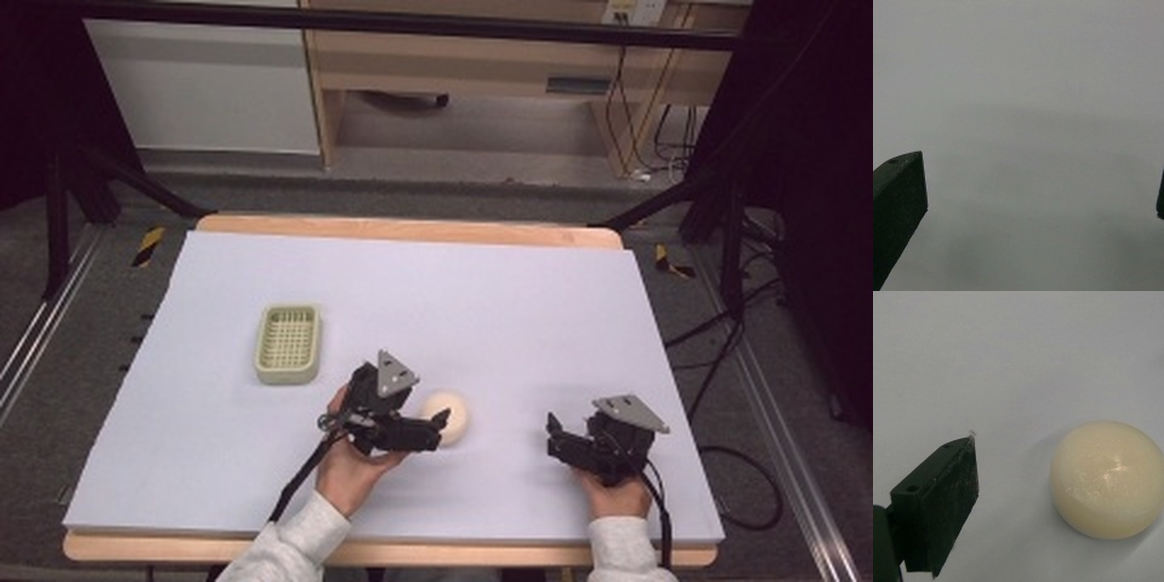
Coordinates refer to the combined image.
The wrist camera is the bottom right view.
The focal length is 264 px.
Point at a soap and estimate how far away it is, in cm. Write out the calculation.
Location: (1108, 477)
Edges: (1110, 421), (1110, 538)
Size in the image = 538 - 421 = 117 px
True size ≈ 6.6 cm
Distance from the camera = focal length * true size / size in the image = 264 * 6.6 / 117 = 14.9 cm
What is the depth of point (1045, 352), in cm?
24.3
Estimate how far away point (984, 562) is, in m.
0.143
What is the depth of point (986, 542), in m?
0.149
